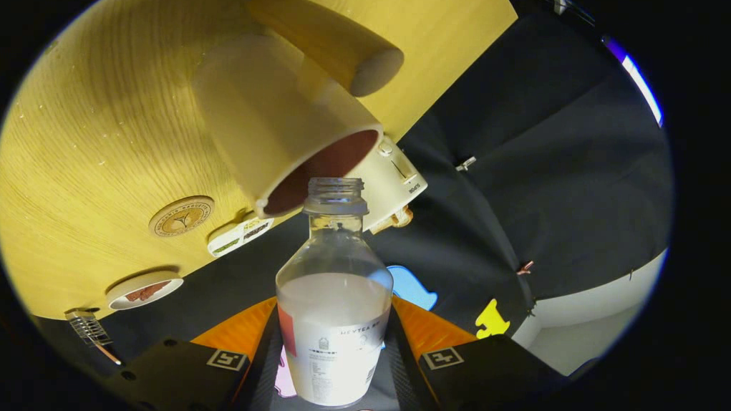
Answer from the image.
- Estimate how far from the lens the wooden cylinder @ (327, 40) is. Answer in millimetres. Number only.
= 56
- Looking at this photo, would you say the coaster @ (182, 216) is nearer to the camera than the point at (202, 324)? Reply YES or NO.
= YES
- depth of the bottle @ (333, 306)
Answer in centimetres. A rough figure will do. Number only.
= 9
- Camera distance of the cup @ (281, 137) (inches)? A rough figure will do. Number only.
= 3
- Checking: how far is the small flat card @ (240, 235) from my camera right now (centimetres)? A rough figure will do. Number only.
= 38
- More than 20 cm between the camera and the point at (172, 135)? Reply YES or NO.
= NO
